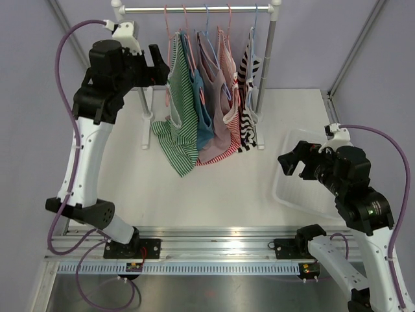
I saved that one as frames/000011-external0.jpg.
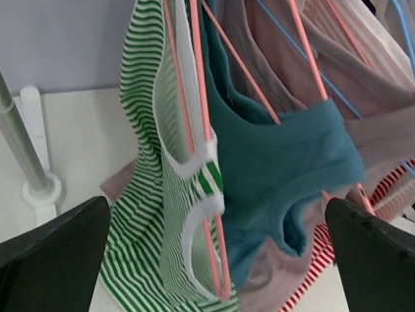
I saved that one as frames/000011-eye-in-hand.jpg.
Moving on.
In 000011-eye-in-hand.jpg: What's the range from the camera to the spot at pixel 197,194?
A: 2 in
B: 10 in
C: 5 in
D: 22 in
B: 10 in

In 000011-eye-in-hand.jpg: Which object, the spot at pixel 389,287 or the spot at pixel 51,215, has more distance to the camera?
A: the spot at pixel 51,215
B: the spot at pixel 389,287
A: the spot at pixel 51,215

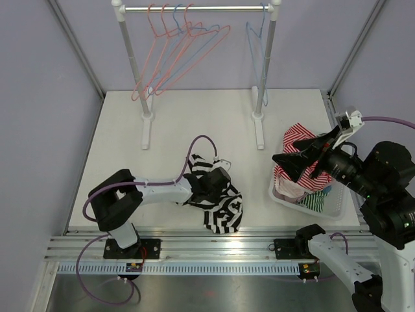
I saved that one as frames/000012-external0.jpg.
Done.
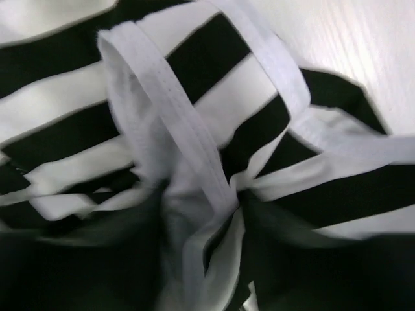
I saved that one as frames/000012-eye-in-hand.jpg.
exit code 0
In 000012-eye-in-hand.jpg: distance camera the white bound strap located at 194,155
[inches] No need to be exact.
5 in

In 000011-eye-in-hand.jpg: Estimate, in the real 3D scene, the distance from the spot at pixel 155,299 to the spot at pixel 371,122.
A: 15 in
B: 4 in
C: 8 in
A: 15 in

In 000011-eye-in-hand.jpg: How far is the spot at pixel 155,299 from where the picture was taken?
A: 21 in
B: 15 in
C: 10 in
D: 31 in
A: 21 in

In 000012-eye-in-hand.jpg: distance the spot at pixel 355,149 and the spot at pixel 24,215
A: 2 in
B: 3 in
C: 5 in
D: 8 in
D: 8 in

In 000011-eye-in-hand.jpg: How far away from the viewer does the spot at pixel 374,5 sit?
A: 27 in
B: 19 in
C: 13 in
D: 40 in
B: 19 in

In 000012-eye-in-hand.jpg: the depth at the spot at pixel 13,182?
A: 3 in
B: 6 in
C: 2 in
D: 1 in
B: 6 in

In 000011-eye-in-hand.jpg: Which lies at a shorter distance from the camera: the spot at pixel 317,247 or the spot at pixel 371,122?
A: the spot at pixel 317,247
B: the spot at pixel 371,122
B: the spot at pixel 371,122

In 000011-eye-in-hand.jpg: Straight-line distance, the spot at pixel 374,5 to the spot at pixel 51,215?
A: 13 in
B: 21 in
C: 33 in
B: 21 in

